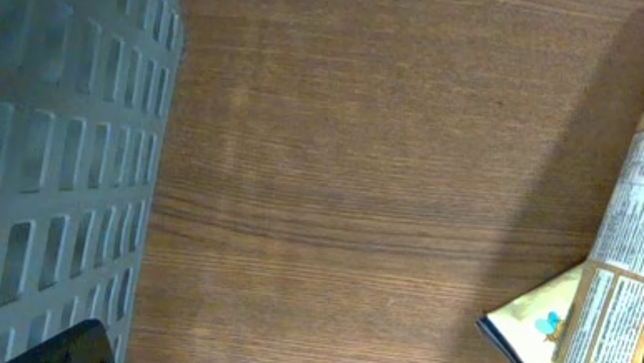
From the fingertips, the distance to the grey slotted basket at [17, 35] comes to 16.4cm.
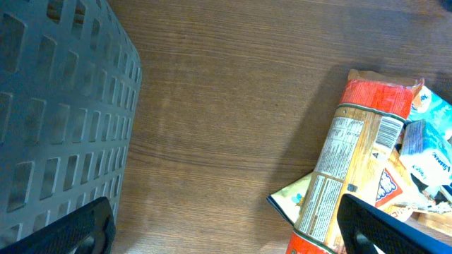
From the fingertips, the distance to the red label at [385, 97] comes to 29.3cm.
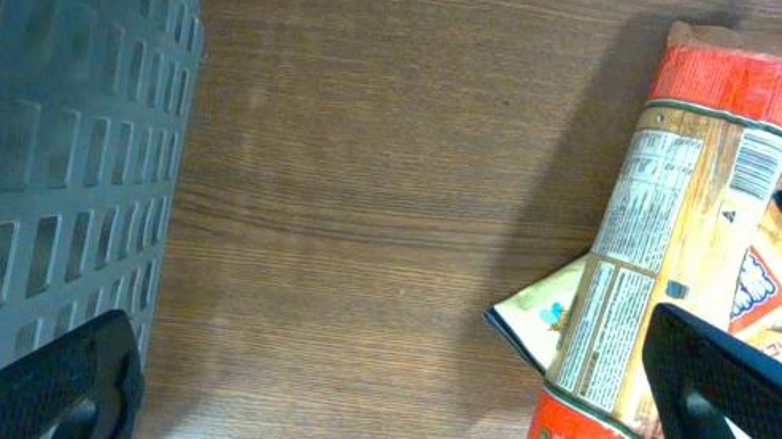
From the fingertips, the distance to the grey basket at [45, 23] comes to 15.2cm.
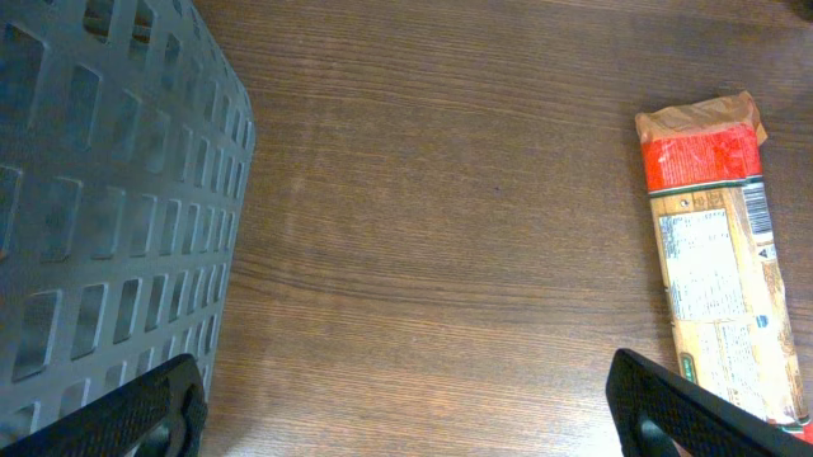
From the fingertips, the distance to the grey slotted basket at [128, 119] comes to 16.6cm.
